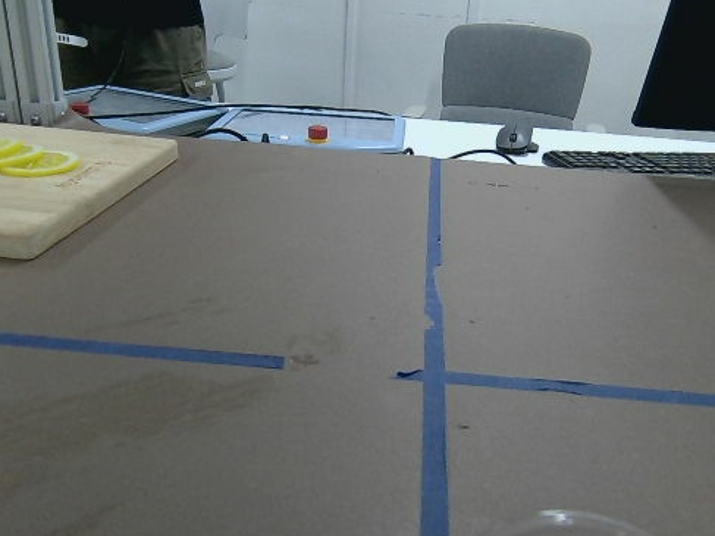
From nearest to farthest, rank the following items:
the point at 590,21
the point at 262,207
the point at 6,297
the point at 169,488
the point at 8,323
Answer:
the point at 169,488 < the point at 8,323 < the point at 6,297 < the point at 262,207 < the point at 590,21

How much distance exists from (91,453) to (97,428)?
1.5 centimetres

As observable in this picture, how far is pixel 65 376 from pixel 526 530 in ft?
0.678

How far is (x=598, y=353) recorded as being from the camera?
346 mm

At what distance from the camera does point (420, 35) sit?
2466 mm

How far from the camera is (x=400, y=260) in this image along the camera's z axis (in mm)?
442

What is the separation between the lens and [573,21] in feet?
7.896

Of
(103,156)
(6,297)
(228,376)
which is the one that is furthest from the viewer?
(103,156)

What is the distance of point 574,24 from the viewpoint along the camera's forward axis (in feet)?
7.901

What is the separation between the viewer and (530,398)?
306 mm

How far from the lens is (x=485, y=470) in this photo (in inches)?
10.20

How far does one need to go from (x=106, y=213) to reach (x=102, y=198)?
0.036 ft

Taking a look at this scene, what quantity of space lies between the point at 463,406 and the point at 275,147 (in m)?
0.436

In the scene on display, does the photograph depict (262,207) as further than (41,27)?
No

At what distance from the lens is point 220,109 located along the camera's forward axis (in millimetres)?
1154

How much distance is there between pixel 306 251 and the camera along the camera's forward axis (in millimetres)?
448

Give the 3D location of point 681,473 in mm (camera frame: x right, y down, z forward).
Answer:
(129, 82, 262)

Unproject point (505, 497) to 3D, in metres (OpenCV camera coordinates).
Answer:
(0.055, 0.085, 0.246)

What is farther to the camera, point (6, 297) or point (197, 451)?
point (6, 297)

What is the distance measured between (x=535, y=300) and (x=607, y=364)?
0.239ft

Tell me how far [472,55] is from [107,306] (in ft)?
6.266

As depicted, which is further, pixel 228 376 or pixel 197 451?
pixel 228 376

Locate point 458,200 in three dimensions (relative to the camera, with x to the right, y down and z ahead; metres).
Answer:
(0.084, -0.056, 0.564)
